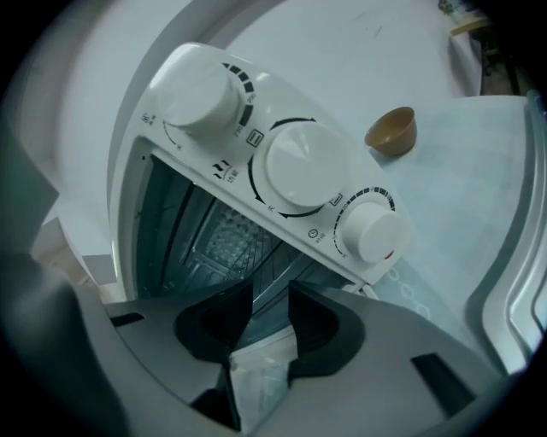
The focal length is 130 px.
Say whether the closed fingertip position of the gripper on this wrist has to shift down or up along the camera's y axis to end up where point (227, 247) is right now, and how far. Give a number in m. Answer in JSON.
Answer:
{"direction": "down", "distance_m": 0.042}

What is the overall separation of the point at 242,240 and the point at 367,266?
1.064 feet

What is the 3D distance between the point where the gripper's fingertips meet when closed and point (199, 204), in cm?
24.4

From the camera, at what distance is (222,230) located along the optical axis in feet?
1.17

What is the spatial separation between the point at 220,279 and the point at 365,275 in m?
0.41

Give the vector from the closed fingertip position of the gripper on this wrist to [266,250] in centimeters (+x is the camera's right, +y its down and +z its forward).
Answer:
(-0.9, 4.0, 24.5)

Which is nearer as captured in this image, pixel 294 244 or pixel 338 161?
pixel 338 161

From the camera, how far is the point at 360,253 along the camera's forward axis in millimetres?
67

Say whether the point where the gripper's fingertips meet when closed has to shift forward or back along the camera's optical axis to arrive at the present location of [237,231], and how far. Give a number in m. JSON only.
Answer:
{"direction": "forward", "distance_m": 0.251}

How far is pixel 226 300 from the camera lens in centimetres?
6.2

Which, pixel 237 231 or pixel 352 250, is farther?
pixel 237 231

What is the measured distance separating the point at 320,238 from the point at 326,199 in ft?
0.11

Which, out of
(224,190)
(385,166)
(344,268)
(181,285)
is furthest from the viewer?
(181,285)

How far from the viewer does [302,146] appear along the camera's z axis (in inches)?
1.93

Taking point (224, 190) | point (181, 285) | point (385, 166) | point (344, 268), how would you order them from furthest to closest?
point (181, 285), point (385, 166), point (344, 268), point (224, 190)

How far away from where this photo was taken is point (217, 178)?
0.07m

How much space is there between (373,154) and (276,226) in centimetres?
32.3

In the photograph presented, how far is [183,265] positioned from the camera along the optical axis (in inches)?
12.69

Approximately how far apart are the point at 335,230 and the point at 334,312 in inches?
1.88

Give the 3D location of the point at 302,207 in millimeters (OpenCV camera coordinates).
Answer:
(17, -5, 71)

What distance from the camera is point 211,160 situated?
6.2cm

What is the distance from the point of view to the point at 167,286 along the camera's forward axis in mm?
242

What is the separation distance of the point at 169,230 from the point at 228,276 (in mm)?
310

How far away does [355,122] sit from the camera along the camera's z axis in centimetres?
32.6

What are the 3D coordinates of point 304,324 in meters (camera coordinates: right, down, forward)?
(0.022, 0.073, 0.071)

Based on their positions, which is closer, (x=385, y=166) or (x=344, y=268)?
(x=344, y=268)

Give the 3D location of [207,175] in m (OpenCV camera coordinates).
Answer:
(-0.036, -0.023, 0.065)
